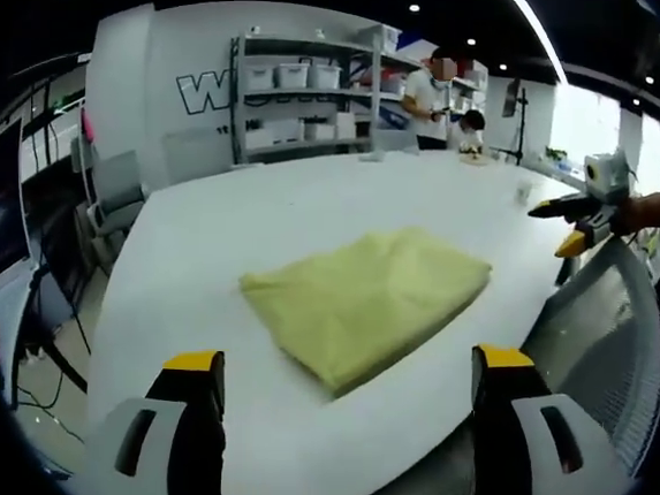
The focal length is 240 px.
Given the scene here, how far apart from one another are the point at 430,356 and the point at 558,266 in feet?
1.312

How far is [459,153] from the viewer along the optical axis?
161.3 centimetres

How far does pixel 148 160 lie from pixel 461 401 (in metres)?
2.846

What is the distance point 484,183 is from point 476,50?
494.4cm

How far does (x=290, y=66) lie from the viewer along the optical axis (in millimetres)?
1774

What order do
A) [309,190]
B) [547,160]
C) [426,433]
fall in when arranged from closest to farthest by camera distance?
[426,433], [309,190], [547,160]

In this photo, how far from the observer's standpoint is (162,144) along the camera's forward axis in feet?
3.636

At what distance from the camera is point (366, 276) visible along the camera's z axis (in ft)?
1.198

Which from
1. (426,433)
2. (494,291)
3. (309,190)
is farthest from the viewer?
(309,190)

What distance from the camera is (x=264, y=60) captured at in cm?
207.8

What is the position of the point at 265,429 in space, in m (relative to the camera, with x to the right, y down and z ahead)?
(-0.063, 0.168, 0.174)

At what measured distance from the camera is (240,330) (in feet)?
0.920

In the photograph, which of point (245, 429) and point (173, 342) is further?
point (173, 342)

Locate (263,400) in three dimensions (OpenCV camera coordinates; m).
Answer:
(-0.069, 0.151, 0.202)

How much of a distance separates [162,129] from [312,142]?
163.0cm

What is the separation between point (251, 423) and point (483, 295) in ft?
1.145

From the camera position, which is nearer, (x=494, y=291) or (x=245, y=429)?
(x=245, y=429)

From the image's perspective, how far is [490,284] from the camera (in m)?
0.334

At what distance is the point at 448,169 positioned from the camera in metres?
1.068

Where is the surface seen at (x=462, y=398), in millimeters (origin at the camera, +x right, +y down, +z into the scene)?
(130, 156, 186)

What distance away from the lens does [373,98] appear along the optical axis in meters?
2.309

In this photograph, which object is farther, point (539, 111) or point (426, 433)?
point (539, 111)

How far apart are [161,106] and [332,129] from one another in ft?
6.254
